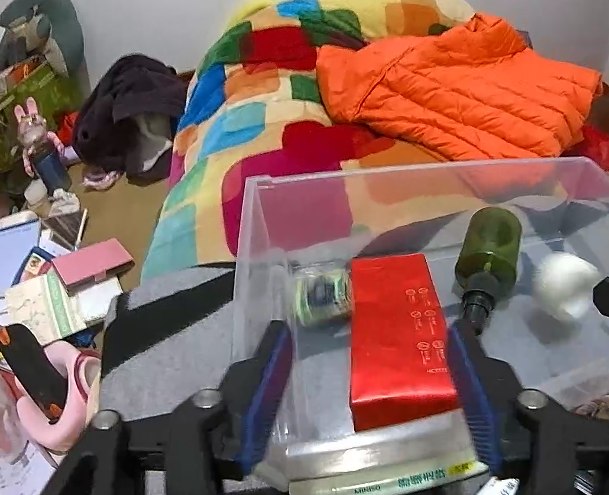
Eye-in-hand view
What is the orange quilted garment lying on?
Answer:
The colorful blanket
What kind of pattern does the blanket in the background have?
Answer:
Multicolored patchwork-like blocks
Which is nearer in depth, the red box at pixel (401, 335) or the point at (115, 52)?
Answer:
the red box at pixel (401, 335)
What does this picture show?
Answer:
A gripper reaches toward a clear plastic bin holding several items, with a colorful blanket, an orange puffer garment and assorted clutter in the room behind it.
